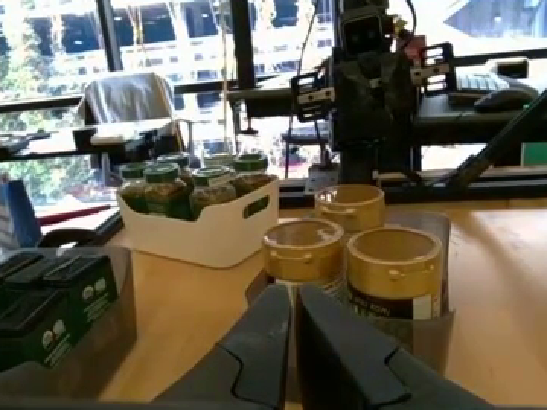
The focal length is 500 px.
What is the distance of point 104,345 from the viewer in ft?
1.273

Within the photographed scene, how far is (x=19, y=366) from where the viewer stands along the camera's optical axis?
0.282 meters

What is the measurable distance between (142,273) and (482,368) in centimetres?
37.5

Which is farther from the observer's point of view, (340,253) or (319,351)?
(340,253)

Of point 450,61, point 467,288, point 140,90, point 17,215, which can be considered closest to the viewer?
point 467,288

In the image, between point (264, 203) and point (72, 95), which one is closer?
point (264, 203)

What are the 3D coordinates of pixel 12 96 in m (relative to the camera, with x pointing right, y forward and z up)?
(-1.782, 3.290, 0.739)

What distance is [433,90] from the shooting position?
1.865 ft

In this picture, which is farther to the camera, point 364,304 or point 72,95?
point 72,95

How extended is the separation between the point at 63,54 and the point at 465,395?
3640 millimetres

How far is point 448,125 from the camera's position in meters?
0.976

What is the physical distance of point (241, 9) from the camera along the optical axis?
1121 millimetres

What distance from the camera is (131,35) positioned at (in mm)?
3220

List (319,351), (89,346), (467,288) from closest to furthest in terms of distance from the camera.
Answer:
(319,351), (89,346), (467,288)

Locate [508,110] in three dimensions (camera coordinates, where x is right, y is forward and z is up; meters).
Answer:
(0.452, 0.982, 0.182)

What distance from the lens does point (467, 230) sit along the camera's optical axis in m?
0.613

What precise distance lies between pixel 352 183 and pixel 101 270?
44.2 cm

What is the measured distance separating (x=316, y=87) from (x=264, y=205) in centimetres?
15.0

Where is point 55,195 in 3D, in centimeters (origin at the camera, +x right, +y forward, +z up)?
(-146.3, 323.4, 6.1)

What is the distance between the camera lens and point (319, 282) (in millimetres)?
326

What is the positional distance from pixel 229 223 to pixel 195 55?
9.447 ft

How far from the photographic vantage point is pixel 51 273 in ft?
1.250

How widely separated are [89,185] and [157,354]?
10.057ft
